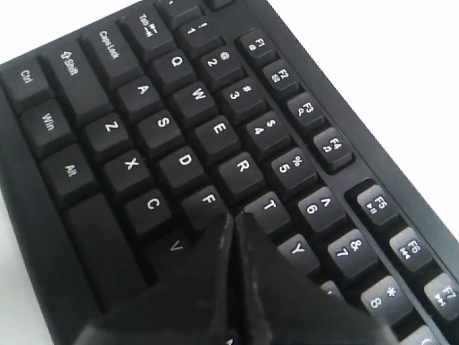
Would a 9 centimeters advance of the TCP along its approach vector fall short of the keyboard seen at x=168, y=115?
no
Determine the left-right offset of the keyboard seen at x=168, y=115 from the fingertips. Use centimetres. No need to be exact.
3 centimeters left
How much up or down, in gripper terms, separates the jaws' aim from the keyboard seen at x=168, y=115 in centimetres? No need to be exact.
4 centimeters up
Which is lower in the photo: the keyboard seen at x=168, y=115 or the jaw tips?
the jaw tips
